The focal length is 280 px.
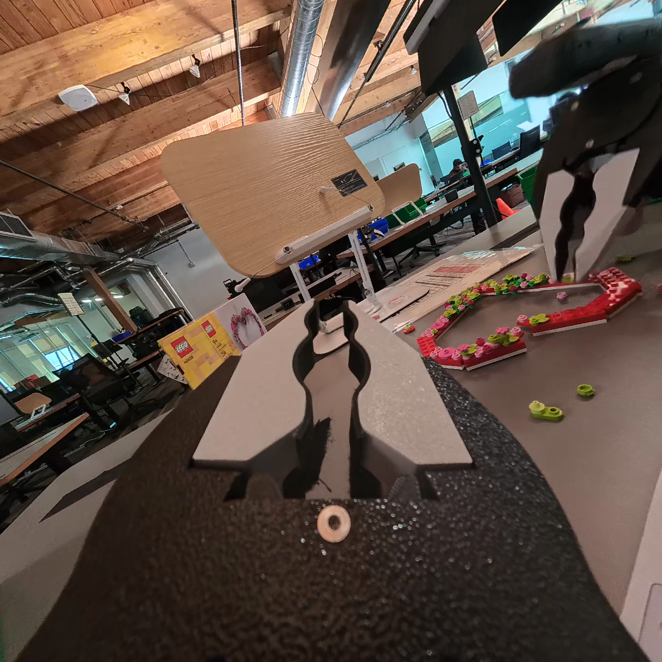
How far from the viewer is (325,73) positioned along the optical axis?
3553 mm

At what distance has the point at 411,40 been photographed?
0.521 metres

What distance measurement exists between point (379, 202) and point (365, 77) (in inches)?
226.06

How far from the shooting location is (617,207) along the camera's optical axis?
219mm

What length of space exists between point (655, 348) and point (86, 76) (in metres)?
4.000

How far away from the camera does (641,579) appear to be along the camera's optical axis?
0.099m

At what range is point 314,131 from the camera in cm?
51.8

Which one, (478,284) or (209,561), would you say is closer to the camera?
(209,561)

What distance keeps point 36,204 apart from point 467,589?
20.423 feet

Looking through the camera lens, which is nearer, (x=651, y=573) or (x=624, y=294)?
(x=651, y=573)

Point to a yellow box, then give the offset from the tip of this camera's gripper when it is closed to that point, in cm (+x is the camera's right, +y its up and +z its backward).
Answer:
(200,349), offset (-15.7, -3.7, -18.3)

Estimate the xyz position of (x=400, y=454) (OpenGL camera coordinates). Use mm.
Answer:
(16, -29, -65)

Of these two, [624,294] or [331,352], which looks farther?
[331,352]

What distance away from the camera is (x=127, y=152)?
3626mm

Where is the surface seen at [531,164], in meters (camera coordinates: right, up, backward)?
(1.407, 1.168, -1.949)

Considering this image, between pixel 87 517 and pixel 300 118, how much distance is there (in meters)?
0.685

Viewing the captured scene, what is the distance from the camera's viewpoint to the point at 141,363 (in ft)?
12.230

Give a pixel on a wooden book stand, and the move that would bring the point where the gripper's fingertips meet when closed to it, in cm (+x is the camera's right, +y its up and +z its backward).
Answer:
(272,193), offset (-9.4, 20.6, -29.5)

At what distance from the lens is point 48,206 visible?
4.405 m
